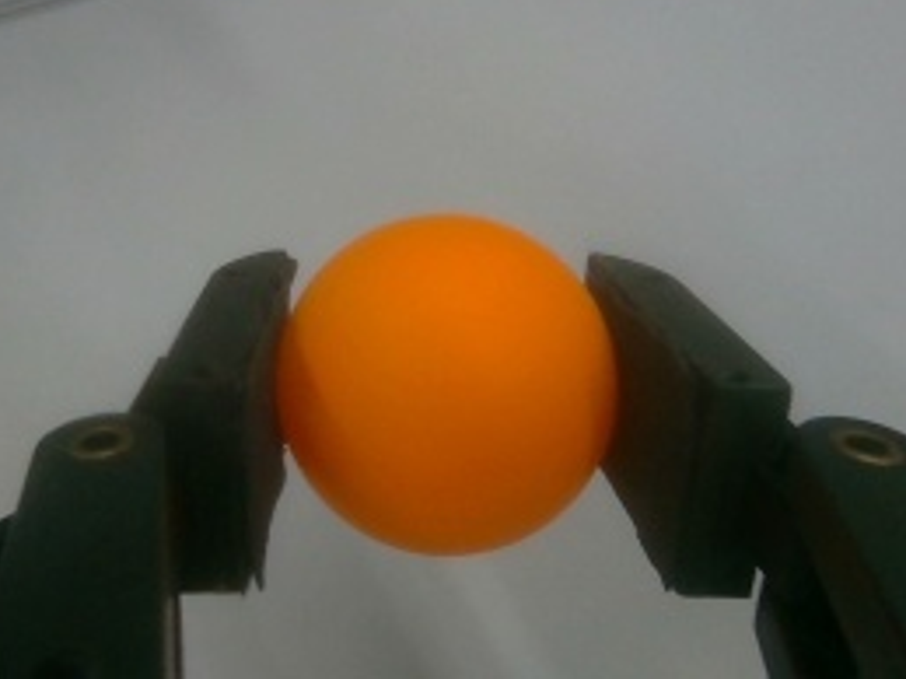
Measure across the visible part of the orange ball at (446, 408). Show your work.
Actual span: about 3.4 cm
Opposite edges: (446, 218), (446, 551)
Apparent span = 551 - 218 = 333 px
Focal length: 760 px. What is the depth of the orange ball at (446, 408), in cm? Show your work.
Distance = focal length * actual span / apparent span = 760 * 3.4 / 333 = 7.8 cm
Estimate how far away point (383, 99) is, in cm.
23.9
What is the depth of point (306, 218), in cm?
21.1
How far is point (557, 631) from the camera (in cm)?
15.3
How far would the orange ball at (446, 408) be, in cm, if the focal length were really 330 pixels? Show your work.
Distance = focal length * actual span / apparent span = 330 * 3.4 / 333 = 3.4 cm
